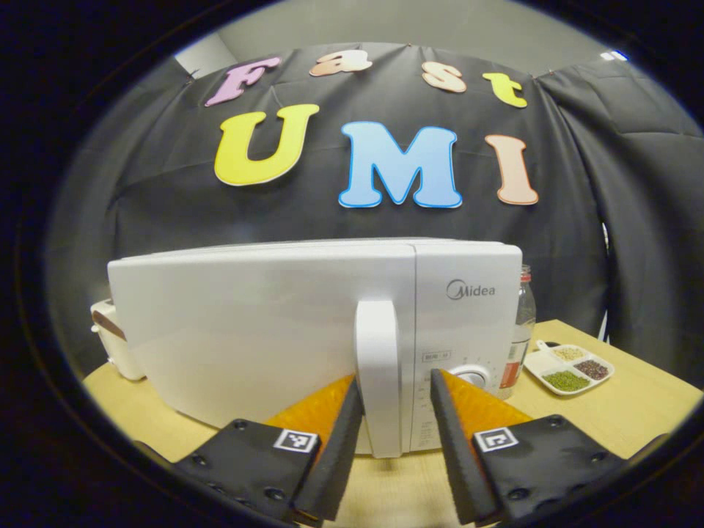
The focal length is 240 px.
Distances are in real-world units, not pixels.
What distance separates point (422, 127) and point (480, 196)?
0.315m

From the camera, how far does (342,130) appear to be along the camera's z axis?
24.26 inches

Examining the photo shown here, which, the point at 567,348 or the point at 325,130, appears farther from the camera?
the point at 325,130

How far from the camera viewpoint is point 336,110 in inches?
24.29

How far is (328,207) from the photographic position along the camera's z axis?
62.2cm

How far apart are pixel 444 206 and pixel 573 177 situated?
2.039 ft

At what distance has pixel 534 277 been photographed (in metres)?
0.587

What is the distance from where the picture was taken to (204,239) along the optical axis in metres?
0.598

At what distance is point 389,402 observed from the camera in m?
0.118

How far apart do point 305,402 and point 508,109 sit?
113.1 cm

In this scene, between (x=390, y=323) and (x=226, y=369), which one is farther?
(x=226, y=369)

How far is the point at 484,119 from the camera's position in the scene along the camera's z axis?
0.599 m

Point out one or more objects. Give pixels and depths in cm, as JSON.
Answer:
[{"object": "door handle", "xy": [379, 374], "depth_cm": 11.7}, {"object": "microwave oven", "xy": [280, 330], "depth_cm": 15.5}]

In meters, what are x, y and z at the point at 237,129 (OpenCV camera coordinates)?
(-0.416, -0.503, 0.598)

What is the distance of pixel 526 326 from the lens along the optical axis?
226 mm

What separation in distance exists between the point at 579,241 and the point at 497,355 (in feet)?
2.752

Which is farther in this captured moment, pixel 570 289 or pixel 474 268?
pixel 570 289

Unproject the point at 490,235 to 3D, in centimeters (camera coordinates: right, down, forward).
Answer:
(41.1, -10.2, 61.1)
